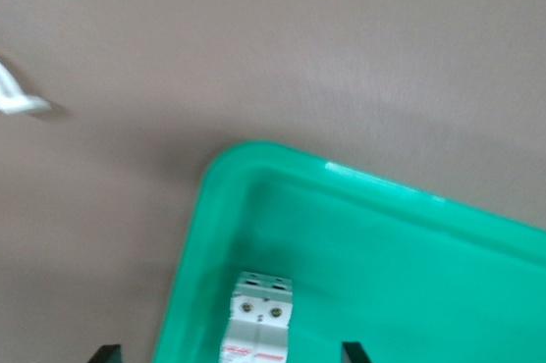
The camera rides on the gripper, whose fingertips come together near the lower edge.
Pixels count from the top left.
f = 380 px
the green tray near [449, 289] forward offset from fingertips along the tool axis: 9 cm
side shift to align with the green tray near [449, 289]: 14 cm to the right
